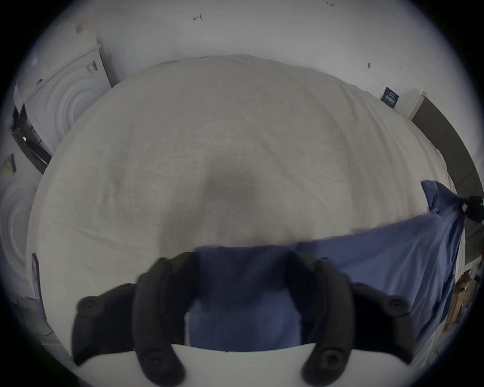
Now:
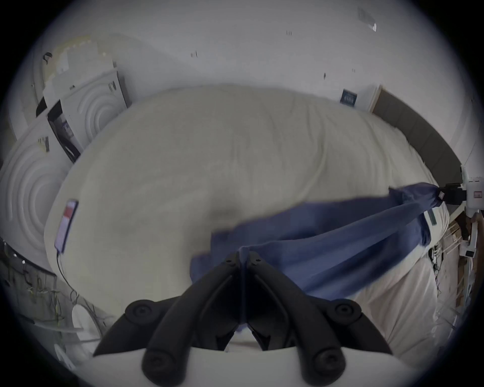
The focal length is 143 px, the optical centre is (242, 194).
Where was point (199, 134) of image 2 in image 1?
[164, 176]
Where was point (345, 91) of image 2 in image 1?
[387, 89]
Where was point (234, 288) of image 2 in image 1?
on the gripper
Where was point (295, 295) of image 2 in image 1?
on the gripper
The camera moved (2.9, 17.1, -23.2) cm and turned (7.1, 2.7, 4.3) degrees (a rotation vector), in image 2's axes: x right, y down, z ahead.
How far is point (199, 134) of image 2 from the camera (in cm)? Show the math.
Match in image 1: (164, 176)
Lens distortion: too large to triangulate
Estimated depth: about 36.7 cm
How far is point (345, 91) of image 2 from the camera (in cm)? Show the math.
Match in image 1: (387, 89)
Lens distortion: too large to triangulate
Estimated depth: about 80.9 cm
